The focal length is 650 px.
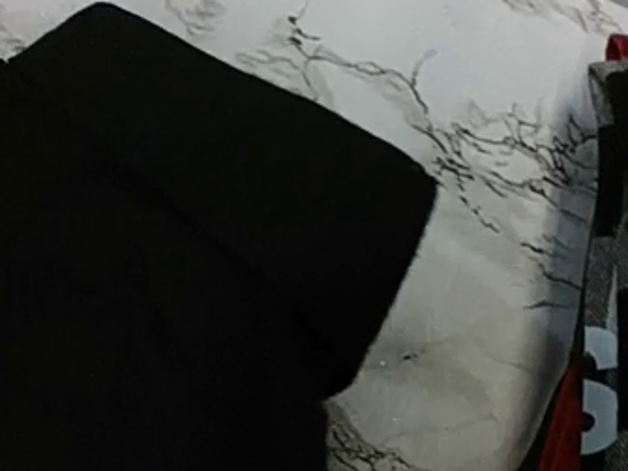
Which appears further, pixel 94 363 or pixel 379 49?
pixel 379 49

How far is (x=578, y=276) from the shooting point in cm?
22.6

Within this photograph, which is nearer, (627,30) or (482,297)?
(482,297)

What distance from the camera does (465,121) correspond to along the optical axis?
23.9 centimetres

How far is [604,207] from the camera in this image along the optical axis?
0.184 metres

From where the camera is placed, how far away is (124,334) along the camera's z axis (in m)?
0.198

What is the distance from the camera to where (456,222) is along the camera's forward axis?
228 millimetres

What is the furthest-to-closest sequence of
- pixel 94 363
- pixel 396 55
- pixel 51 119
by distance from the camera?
1. pixel 396 55
2. pixel 51 119
3. pixel 94 363

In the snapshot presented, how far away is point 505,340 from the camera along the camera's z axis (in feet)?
0.718

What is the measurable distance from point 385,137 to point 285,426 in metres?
0.109

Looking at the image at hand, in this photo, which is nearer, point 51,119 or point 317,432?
point 317,432

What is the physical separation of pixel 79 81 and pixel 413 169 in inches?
4.95

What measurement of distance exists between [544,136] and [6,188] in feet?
0.663

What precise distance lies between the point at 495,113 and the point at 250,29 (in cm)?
10.1

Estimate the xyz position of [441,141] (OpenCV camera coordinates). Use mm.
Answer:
(47, -35, 236)

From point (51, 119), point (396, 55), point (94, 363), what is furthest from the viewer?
point (396, 55)

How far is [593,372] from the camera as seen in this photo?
16.9 cm

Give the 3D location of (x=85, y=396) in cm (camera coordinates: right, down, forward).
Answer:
(-7.2, 5.1, 19.1)

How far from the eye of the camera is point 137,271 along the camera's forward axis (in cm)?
20.5

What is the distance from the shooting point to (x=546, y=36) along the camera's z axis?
25.2 centimetres

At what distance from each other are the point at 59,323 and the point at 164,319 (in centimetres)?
3.5

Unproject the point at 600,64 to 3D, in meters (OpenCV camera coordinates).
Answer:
(0.096, -0.057, 0.197)

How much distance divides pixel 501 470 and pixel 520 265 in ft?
0.239
